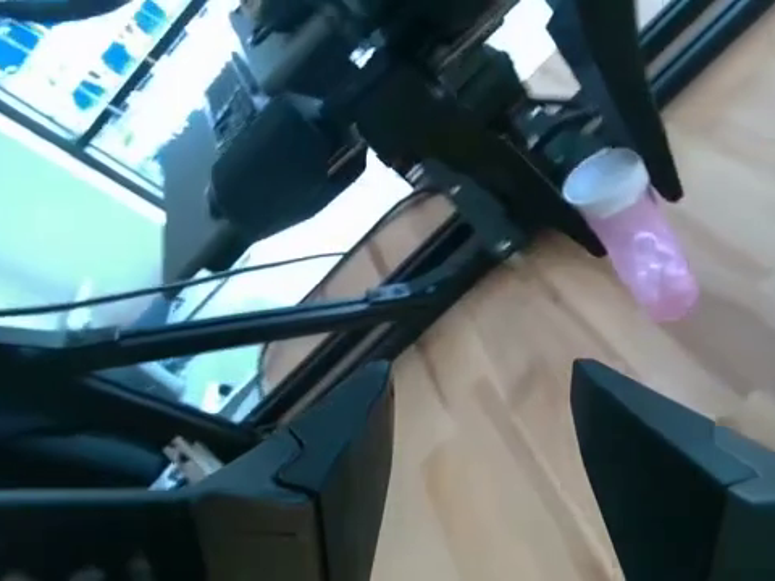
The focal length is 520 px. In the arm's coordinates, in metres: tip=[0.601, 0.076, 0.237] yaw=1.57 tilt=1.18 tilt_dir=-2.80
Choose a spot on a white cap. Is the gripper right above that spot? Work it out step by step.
White cap: pixel (607, 181)
Where the gripper would land: (770, 574)
Gap right in the picture ≈ 0.026 m, after correcting for the viewing angle (in raw pixels, the point is left of the landing spot)
Gap up in the picture ≈ 0.085 m
Picture right, in the arm's axes = (cos(yaw), sin(yaw)) = (cos(1.57), sin(1.57)) = (0.001, 1.000)
Picture up, in the arm's axes = (-sin(yaw), cos(yaw)) = (-1.000, 0.001)
Move = gap right × picture right + gap up × picture up = 0.026 × (0.001, 1.000) + 0.085 × (-1.000, 0.001) = (-0.085, 0.026) m
New position = tip + move = (0.601, 0.076) + (-0.085, 0.026) = (0.516, 0.102) m
Length of the move = √((-0.085)² + 0.026²) = 0.089 m
Lined up (within 0.02 m)? 0.089 ≥ 0.02, so no
